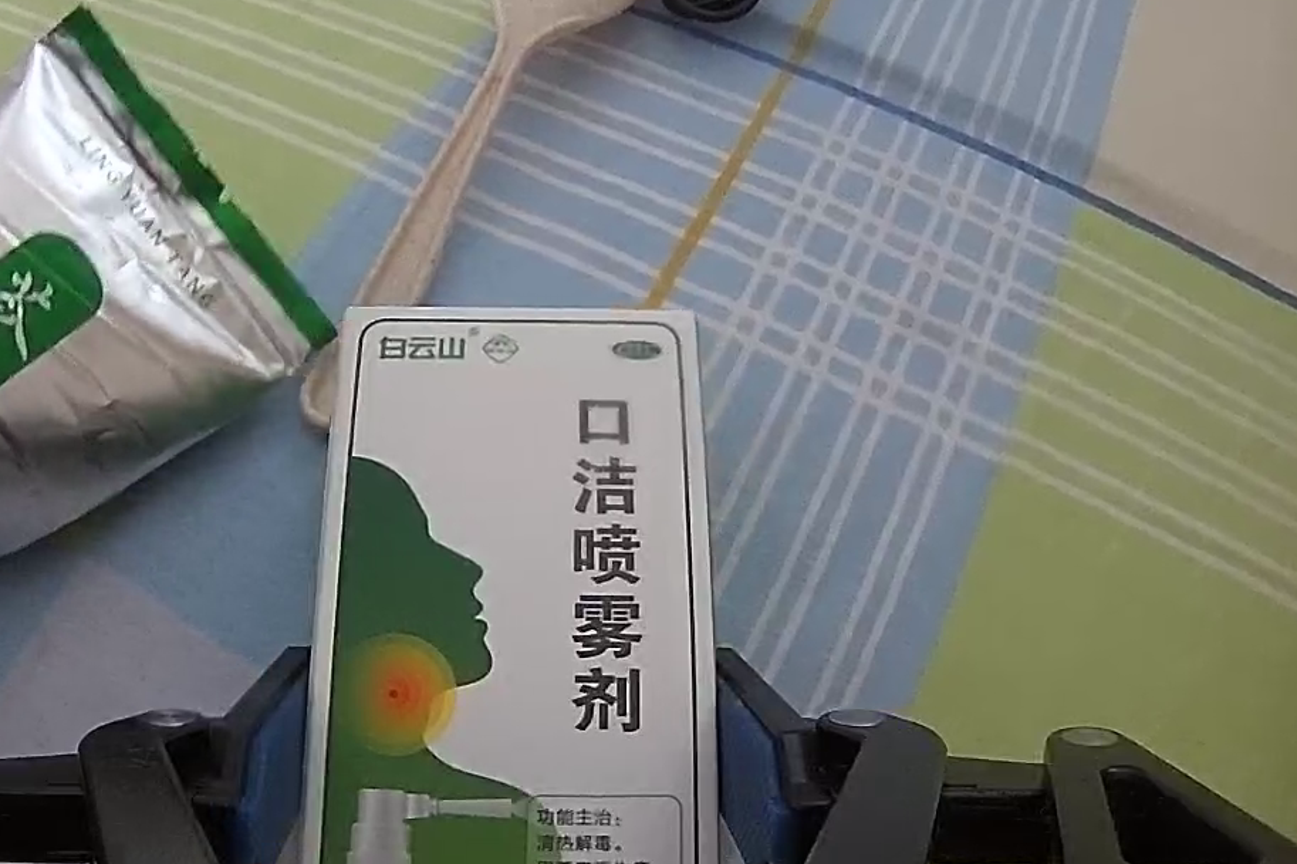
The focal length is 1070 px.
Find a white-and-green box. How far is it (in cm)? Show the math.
Location: (514, 635)
Edge pixels: (316, 636), (712, 639)
Size in pixels = √((712 - 316)² + (639 - 636)²) = 396 px
Physical size ≈ 4.9 cm
Depth = focal length · physical size / size in pixels = 1070 · 4.9 / 396 = 13.2 cm
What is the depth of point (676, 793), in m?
0.120
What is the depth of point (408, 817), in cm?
12.0
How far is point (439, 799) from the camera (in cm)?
12.1
